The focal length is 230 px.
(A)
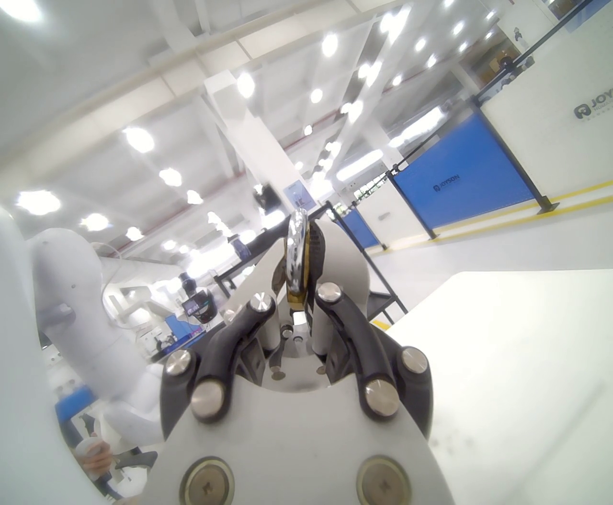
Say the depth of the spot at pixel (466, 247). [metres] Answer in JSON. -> {"answer_m": 2.37}
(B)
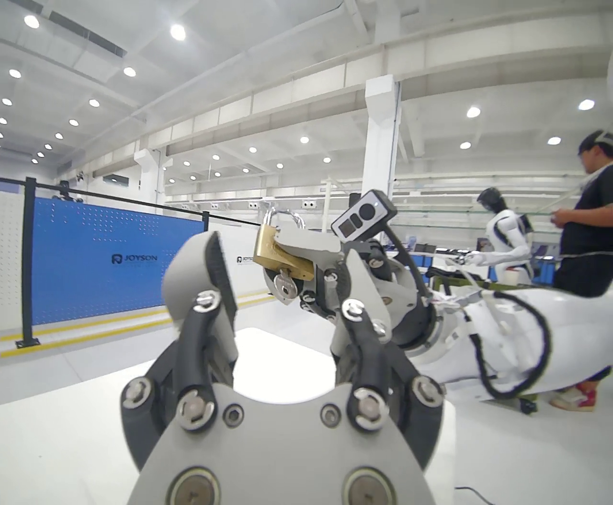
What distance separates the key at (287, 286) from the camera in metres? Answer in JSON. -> {"answer_m": 0.17}
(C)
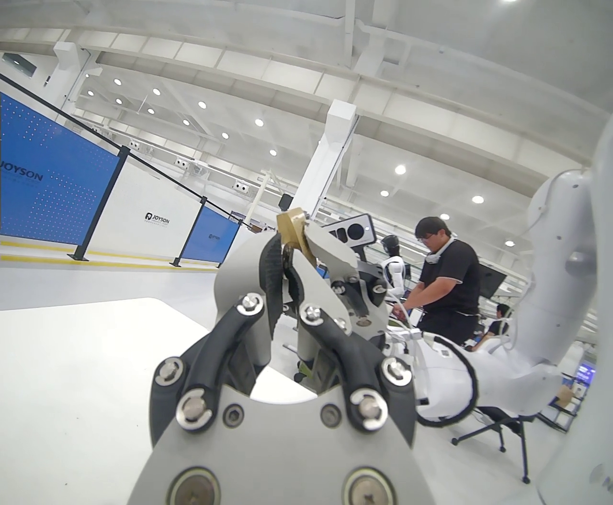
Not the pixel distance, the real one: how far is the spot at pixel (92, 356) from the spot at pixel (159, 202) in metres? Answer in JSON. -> {"answer_m": 2.78}
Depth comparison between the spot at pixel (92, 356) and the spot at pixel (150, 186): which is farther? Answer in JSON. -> {"answer": "spot at pixel (150, 186)"}
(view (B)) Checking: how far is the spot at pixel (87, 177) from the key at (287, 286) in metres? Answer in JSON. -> {"answer_m": 8.50}
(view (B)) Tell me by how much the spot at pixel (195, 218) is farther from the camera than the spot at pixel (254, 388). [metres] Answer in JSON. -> {"answer_m": 2.30}
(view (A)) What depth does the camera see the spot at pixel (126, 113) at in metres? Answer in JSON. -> {"answer_m": 2.90}
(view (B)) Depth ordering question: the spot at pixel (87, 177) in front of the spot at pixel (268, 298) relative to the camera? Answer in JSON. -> {"answer": false}
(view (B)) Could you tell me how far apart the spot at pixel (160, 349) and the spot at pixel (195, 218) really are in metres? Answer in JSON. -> {"answer_m": 1.59}
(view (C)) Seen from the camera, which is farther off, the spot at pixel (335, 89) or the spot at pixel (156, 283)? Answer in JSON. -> {"answer": "spot at pixel (335, 89)"}
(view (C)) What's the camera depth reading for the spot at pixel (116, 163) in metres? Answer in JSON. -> {"answer_m": 2.07}
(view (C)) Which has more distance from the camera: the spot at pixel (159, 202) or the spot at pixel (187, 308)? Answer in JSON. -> {"answer": "spot at pixel (159, 202)"}
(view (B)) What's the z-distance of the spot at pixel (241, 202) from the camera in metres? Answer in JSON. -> {"answer_m": 6.32}
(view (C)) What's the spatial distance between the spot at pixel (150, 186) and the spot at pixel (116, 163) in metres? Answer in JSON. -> {"answer_m": 0.46}
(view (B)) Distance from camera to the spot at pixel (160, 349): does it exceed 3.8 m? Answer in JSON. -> {"answer": false}
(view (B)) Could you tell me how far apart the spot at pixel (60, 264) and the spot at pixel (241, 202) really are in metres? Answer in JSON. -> {"answer_m": 4.98}
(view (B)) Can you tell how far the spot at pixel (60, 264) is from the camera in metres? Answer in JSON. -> {"answer_m": 1.60}
